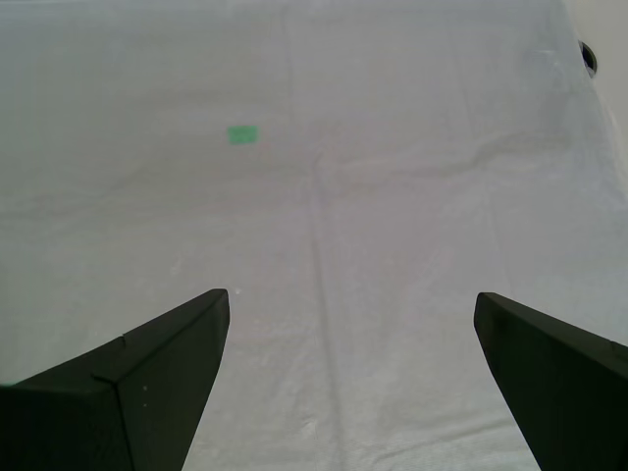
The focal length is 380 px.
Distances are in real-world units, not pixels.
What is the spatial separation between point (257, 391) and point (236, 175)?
19.1 cm

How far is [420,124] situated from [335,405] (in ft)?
0.90

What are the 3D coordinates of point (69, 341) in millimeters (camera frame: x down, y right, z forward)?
(86, -207, 309)

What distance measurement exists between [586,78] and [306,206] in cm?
33.5

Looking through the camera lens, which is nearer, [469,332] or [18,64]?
[469,332]

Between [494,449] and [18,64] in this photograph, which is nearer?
[494,449]

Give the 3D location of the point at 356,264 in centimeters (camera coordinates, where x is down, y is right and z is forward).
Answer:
(2.4, 3.2, 33.9)

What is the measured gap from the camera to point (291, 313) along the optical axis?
0.33 meters

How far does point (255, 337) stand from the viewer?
0.32 m

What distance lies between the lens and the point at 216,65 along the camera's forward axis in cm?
38.1

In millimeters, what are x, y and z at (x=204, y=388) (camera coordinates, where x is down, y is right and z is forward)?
(36, -27, 89)

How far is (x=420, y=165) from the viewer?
0.37 meters

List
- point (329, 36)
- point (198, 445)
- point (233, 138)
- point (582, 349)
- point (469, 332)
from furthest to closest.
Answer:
point (329, 36)
point (233, 138)
point (469, 332)
point (198, 445)
point (582, 349)

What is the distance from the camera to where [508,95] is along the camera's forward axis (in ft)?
1.29

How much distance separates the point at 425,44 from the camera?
402 millimetres

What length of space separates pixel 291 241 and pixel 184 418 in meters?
0.26

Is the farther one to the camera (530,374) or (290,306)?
(290,306)

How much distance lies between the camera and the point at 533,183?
36.8cm

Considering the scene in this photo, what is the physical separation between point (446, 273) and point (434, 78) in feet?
0.67

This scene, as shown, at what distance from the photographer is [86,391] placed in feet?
0.17

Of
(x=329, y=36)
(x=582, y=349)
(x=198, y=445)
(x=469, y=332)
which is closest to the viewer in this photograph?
(x=582, y=349)

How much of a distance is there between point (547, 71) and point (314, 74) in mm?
250

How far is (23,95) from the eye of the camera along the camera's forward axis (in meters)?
0.36
